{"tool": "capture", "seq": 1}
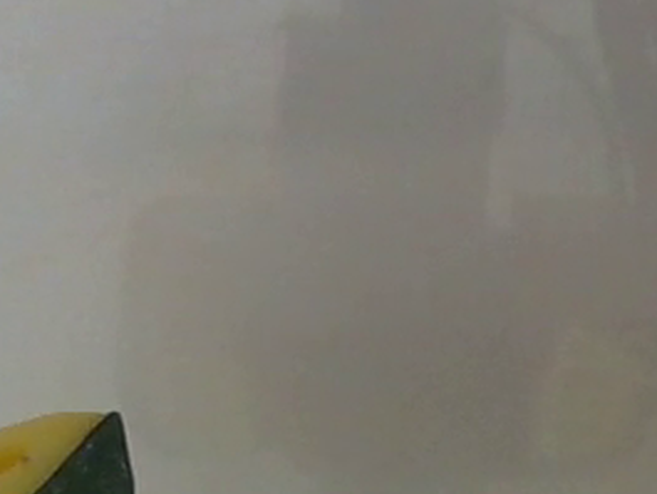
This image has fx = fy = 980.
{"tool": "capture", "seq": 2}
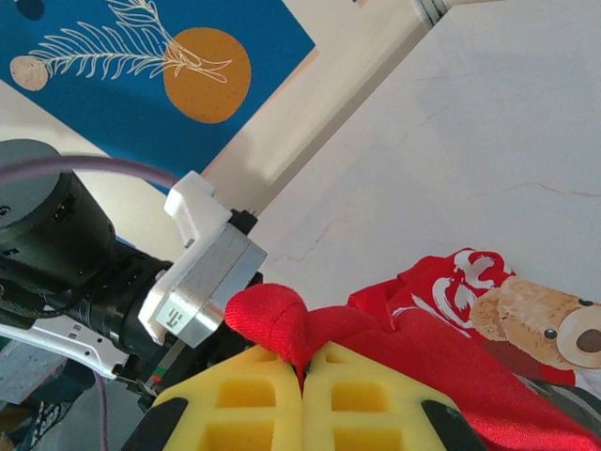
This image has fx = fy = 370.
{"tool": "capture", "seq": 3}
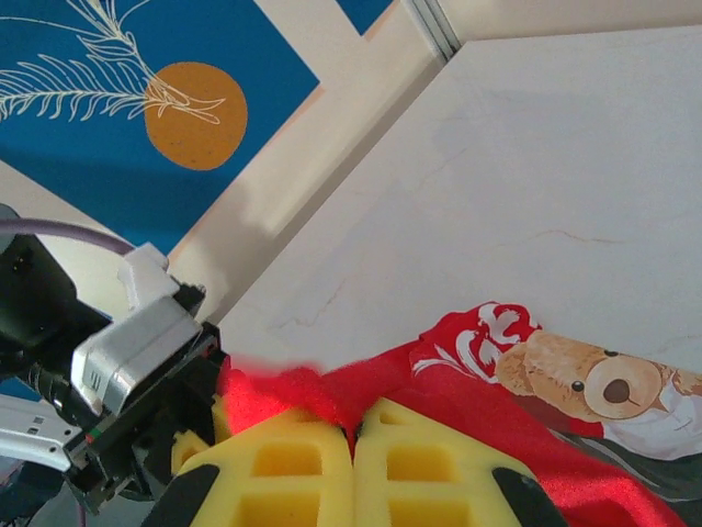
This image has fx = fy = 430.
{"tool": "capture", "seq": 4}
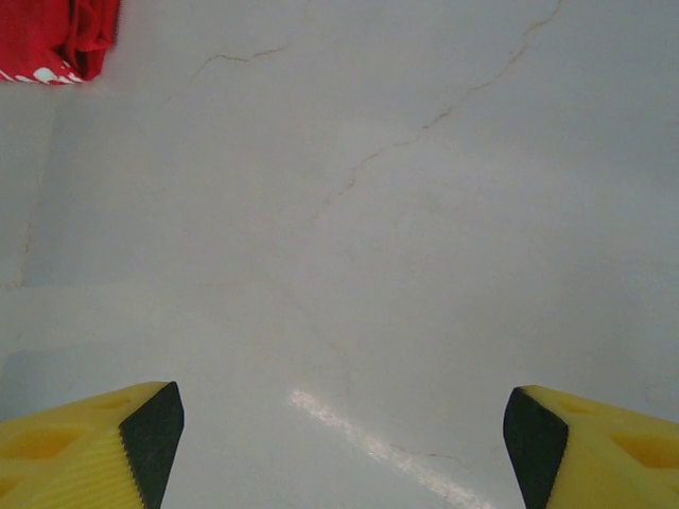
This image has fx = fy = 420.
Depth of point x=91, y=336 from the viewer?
About 37.0 cm.

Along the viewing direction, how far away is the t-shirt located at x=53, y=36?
About 34.3 cm.

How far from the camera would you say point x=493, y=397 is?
About 20.4 cm.

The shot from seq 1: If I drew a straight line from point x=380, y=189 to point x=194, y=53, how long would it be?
About 3.0 cm.

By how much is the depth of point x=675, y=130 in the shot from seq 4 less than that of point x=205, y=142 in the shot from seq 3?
51.9 cm.

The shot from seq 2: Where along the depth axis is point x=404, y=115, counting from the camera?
About 61.8 cm.

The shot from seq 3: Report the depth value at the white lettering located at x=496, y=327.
About 38.5 cm.

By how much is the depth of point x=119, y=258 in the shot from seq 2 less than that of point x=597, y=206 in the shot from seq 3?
20.3 cm.

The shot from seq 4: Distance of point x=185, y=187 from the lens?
About 31.6 cm.

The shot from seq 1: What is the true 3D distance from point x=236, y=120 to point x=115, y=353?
About 3.5 cm.

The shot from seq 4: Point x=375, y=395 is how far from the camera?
About 23.4 cm.

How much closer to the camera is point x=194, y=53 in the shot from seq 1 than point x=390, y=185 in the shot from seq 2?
41.5 cm.

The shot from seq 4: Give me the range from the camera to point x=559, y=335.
About 19.1 cm.

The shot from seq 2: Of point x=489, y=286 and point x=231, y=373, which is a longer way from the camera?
Point x=489, y=286.

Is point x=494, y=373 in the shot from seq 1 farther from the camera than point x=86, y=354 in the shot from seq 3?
No.

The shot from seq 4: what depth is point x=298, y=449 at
About 25.8 cm.

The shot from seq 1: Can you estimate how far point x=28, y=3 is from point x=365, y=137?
About 4.8 cm.

